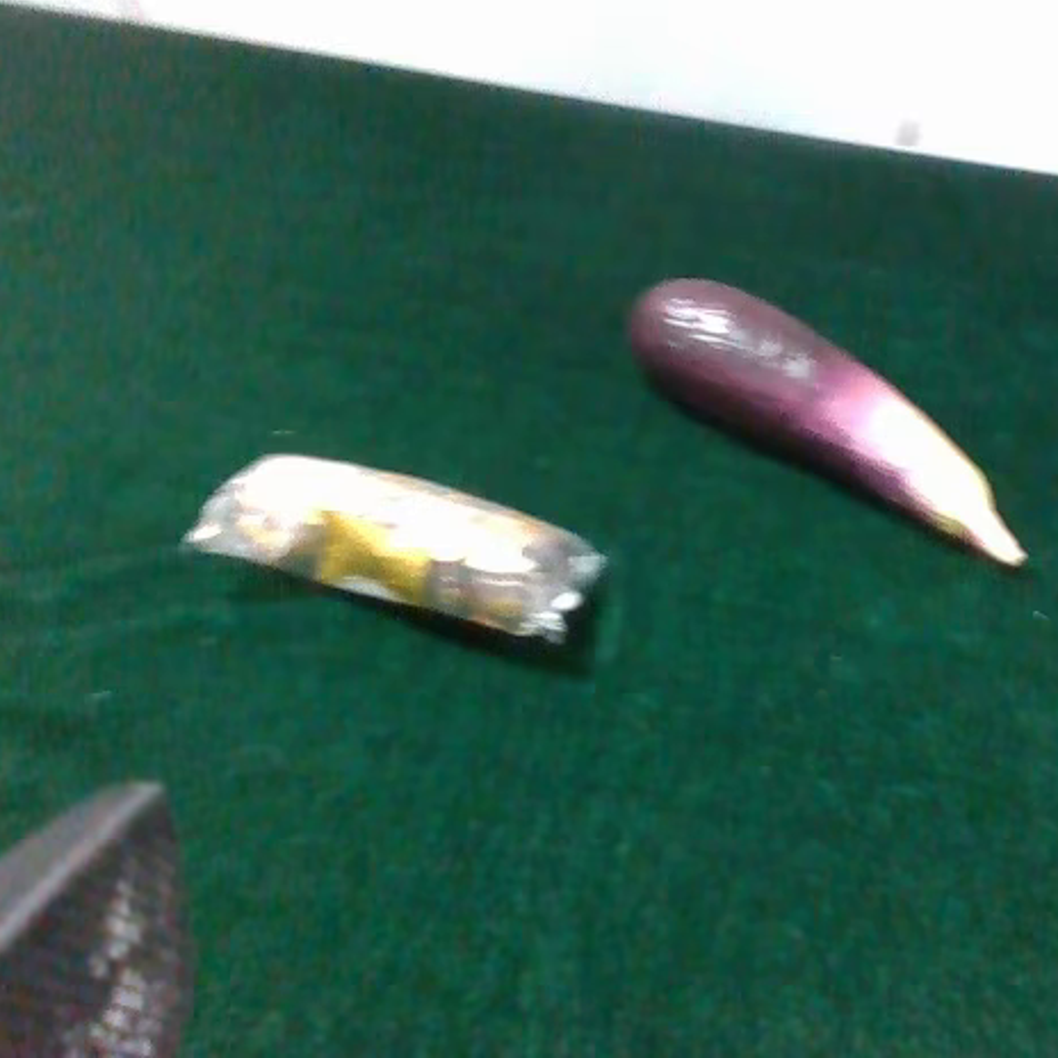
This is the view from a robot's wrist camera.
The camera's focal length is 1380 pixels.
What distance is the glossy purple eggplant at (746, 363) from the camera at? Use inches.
19.9 inches
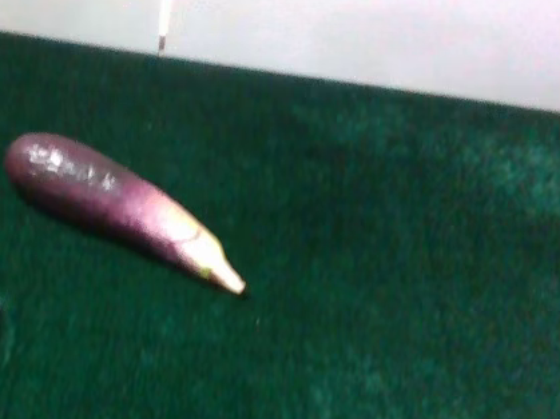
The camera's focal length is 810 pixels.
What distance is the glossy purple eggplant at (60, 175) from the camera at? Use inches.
19.7 inches
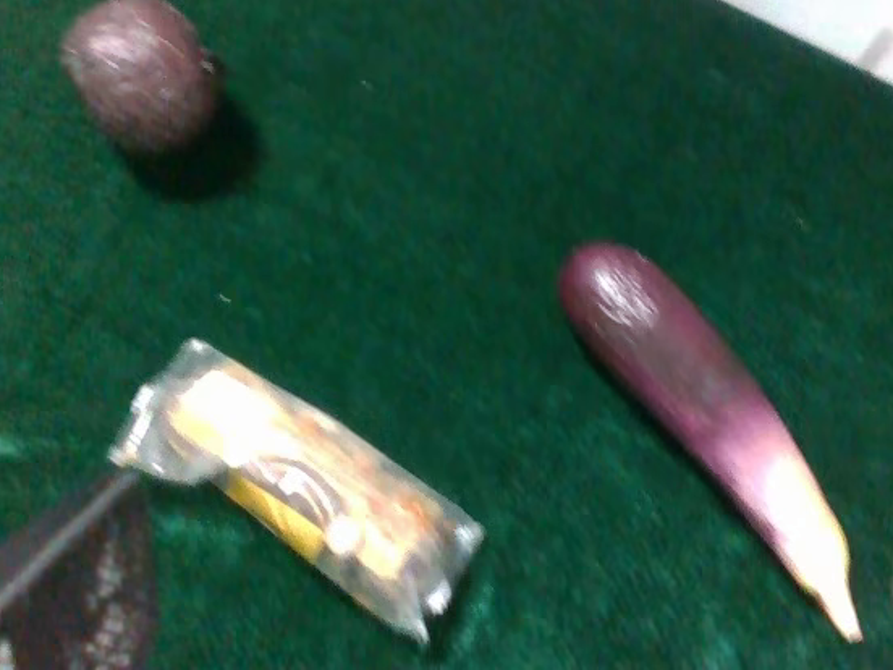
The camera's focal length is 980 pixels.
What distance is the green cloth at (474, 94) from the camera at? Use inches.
17.9 inches
